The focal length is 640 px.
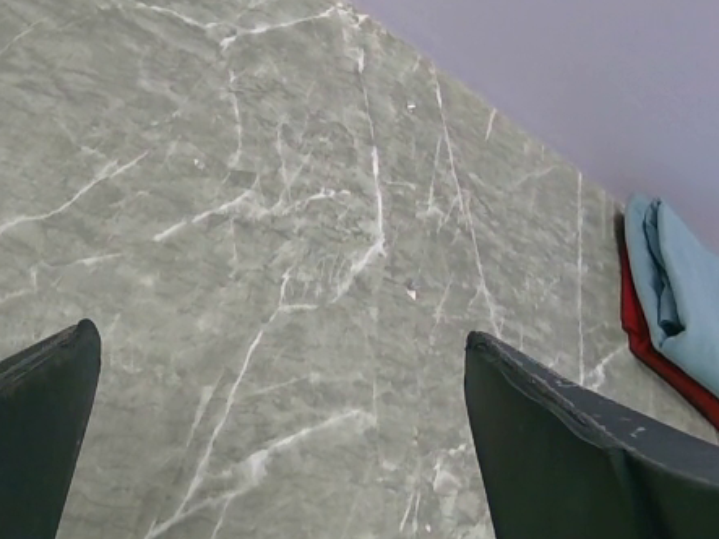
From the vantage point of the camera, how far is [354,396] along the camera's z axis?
38.3cm

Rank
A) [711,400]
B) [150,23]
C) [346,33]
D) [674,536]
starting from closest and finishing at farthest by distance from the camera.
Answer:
[674,536] < [150,23] < [346,33] < [711,400]

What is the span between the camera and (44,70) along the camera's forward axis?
13.18 inches

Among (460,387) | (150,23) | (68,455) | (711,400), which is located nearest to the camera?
(68,455)

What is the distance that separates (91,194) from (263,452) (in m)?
0.162

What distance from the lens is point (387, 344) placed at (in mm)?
421

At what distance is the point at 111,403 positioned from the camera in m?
0.283

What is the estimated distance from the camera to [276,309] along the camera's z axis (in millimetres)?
372

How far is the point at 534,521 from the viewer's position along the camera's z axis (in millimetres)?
106

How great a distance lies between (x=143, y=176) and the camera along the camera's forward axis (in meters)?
0.349

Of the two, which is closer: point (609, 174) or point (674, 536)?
point (674, 536)

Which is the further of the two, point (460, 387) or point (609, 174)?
point (609, 174)

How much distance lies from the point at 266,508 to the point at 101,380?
10.4 cm

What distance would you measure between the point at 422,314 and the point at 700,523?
39.7 centimetres

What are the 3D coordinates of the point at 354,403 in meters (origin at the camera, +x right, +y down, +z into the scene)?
(-0.003, 0.080, 0.381)

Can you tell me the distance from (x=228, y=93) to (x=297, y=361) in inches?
7.47

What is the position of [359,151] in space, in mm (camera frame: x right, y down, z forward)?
(-1, -91, 495)

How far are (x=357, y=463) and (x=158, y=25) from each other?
306mm

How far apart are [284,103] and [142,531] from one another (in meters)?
0.306

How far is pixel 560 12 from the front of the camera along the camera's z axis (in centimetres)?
60.0

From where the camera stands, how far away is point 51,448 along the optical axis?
0.117 m

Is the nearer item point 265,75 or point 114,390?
point 114,390

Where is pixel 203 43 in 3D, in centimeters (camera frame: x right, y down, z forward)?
(-10.8, -15.7, 43.0)
